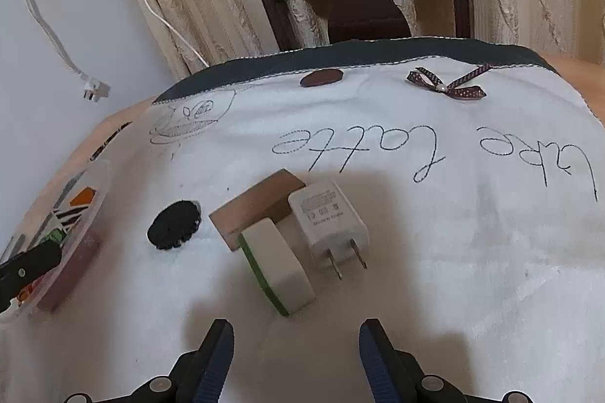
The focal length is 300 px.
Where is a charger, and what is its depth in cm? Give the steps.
Pixel: (333, 228)
Endpoints: (306, 240), (359, 217)
Span in the image = √((359 - 306)² + (240 - 217)²) = 58 px
Physical span ≈ 2.7 cm
Depth = focal length × physical span / span in the image = 300 × 2.7 / 58 = 14.0 cm
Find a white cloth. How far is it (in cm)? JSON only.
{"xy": [513, 273], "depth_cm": 11.8}
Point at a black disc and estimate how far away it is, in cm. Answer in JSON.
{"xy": [178, 222], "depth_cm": 20.0}
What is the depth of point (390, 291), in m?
0.135
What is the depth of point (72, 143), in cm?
54.5
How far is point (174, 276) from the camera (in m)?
0.181
